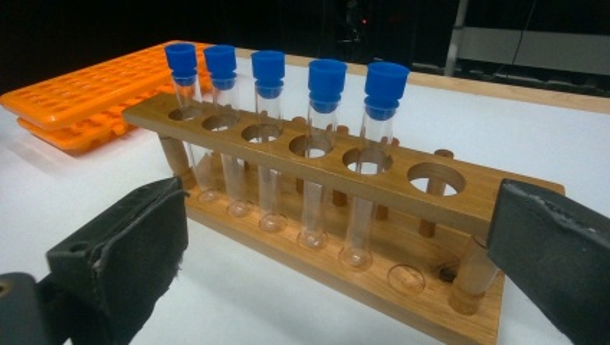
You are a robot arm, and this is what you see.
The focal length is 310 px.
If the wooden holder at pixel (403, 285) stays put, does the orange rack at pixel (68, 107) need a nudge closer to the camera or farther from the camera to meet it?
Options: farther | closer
closer
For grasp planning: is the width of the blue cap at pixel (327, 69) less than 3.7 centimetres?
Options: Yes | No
Yes
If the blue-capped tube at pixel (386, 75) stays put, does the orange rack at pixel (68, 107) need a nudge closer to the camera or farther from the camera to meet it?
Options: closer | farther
closer
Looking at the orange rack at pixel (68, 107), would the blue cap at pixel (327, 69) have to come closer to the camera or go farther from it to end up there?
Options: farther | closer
farther
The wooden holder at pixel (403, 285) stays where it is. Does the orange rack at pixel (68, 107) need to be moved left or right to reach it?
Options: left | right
right
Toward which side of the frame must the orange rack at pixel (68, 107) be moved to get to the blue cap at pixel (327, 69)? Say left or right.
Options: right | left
right
